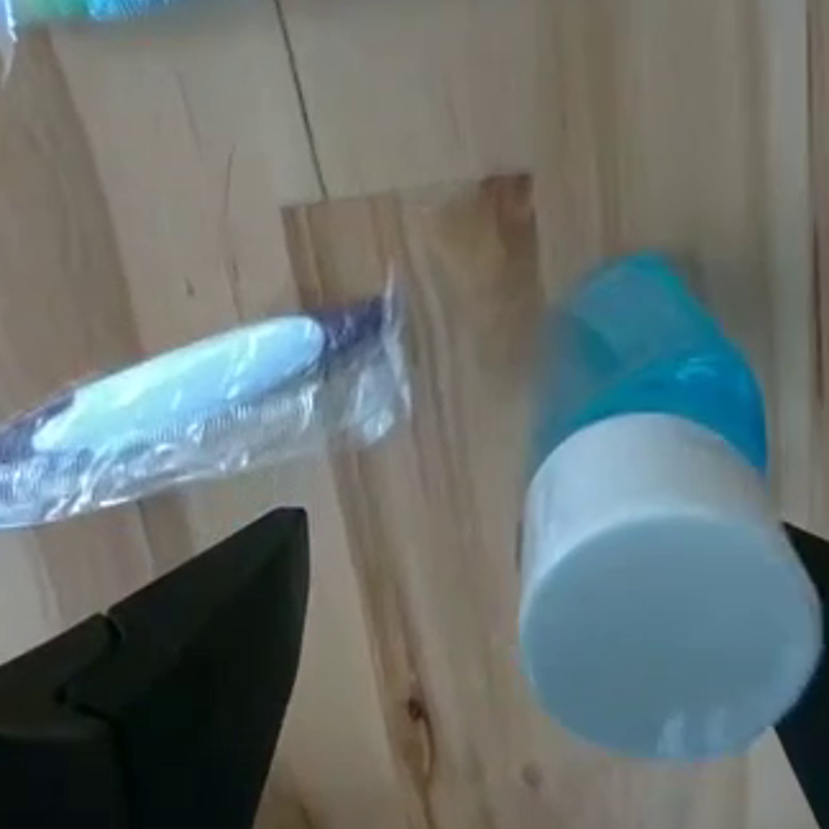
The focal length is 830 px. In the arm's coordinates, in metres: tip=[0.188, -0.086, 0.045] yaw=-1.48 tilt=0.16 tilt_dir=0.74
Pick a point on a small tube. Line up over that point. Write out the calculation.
Small tube: pixel (663, 566)
Going straight down, the gripper lands at: (523, 457)
Error right in the image ≈ 0.011 m
Error up in the image ≈ 0.018 m (measured in the arm's xy plane; from this camera angle, the point appears below the landing spot)
Image right, in the arm's axes = (cos(yaw), sin(yaw)) = (cos(-1.48), sin(-1.48)) = (0.091, -0.996)
Image up, in the arm's axes = (-sin(yaw), cos(yaw)) = (0.996, 0.091)
Move = error right × image right + error up × image up = 0.011 × (0.091, -0.996) + 0.018 × (0.996, 0.091) = (0.019, -0.009) m
Target = tip + move = (0.188, -0.086) + (0.019, -0.009) = (0.207, -0.095) m
Length of the move = √(0.019² + (-0.009)²) = 0.021 m
Lined up before moving (within 0.02 m)? 0.021 ≥ 0.02, so no
